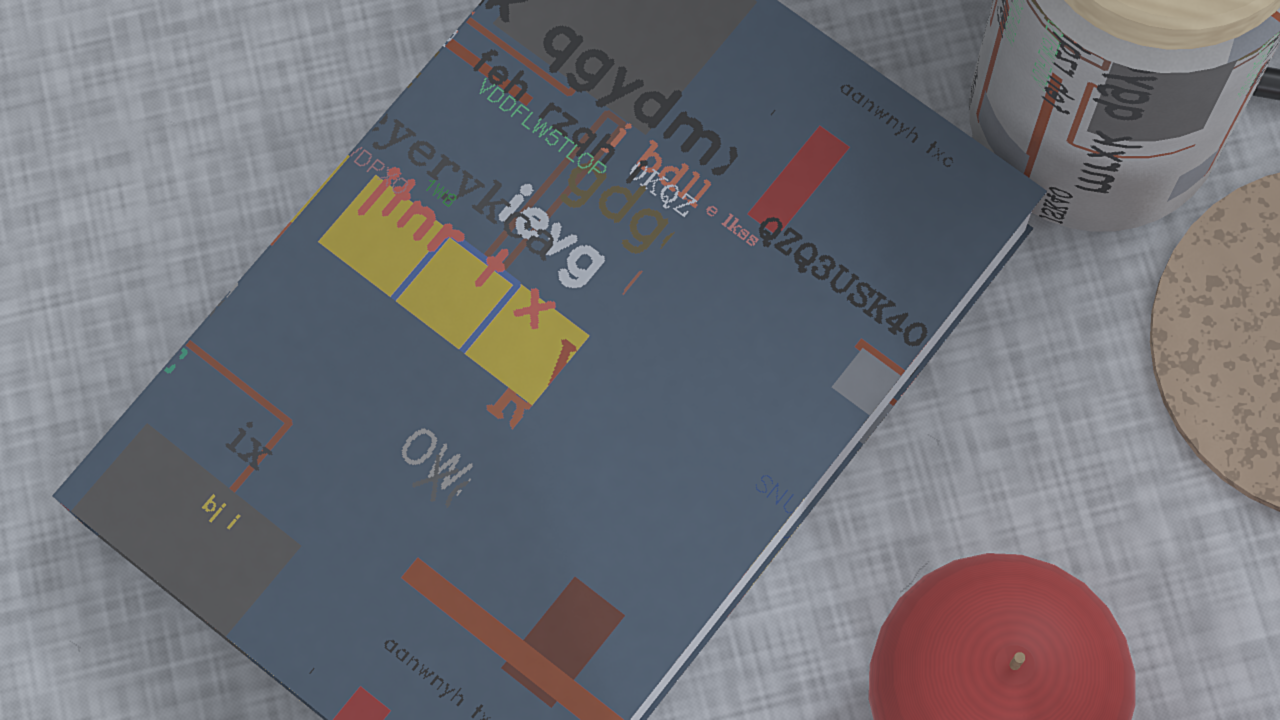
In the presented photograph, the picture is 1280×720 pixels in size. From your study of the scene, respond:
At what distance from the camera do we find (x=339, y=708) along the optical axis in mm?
635

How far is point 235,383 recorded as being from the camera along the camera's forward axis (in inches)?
25.98

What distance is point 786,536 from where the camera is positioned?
2.213 ft

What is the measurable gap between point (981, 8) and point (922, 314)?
106 mm

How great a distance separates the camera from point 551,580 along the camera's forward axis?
2.110 feet

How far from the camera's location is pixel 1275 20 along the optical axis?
586 millimetres

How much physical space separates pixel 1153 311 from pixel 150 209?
0.275 m

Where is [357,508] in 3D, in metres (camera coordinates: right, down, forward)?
(-0.072, 0.038, 0.650)

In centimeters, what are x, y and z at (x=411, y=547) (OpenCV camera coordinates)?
(-5.8, 4.7, 64.6)

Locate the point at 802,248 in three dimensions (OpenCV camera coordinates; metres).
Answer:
(0.042, -0.029, 0.666)

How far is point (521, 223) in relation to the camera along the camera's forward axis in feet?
2.199

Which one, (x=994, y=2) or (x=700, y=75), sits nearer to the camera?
(x=994, y=2)

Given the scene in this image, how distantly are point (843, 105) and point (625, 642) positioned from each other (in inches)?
6.07

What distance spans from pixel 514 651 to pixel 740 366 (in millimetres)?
93

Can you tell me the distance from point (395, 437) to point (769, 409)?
0.315ft

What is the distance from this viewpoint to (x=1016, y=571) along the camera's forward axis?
620 millimetres

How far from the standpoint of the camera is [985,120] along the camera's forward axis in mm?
677

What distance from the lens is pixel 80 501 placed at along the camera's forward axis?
65.2 centimetres

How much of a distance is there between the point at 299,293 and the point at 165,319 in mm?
51
